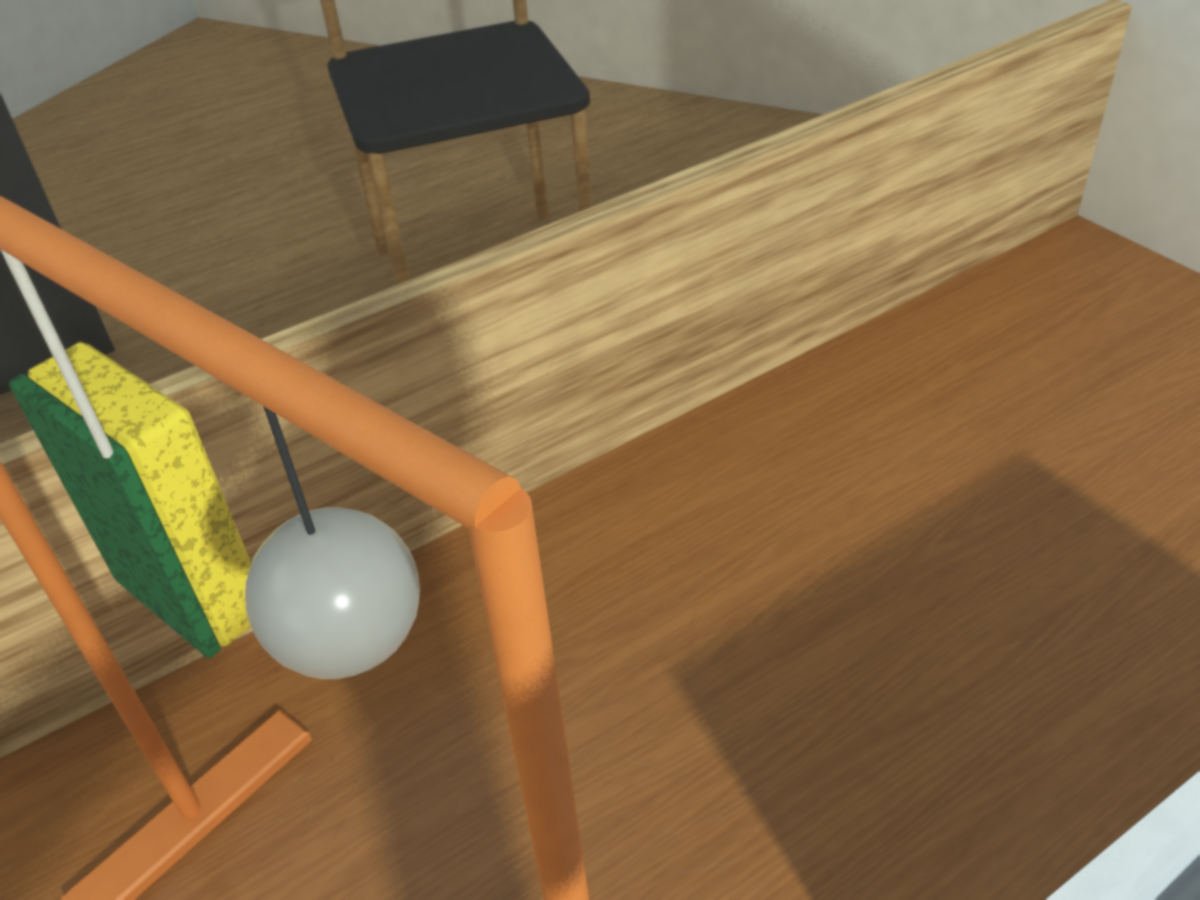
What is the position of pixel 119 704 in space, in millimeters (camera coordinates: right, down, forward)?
(-256, 135, 590)

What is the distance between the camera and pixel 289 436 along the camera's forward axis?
0.715m

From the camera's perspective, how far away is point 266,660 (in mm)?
769

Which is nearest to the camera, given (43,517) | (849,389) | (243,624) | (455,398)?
(243,624)

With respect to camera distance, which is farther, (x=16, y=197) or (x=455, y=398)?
(x=16, y=197)

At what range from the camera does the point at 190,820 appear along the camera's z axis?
668mm

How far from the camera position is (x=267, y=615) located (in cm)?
26.2

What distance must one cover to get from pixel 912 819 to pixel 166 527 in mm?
475

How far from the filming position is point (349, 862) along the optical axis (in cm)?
65.4

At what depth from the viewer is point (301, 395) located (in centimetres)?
21.6

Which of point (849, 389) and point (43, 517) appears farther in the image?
point (849, 389)

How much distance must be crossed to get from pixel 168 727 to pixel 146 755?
0.114 meters

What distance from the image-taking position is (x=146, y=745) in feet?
2.022

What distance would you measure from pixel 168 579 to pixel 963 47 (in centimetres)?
267.0

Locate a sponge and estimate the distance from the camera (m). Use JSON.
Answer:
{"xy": [144, 495], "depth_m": 0.356}

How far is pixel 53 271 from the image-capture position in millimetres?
263

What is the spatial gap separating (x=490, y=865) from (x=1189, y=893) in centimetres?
36.6

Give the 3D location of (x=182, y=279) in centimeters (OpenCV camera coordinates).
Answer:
(-94.2, -38.5, 250.0)
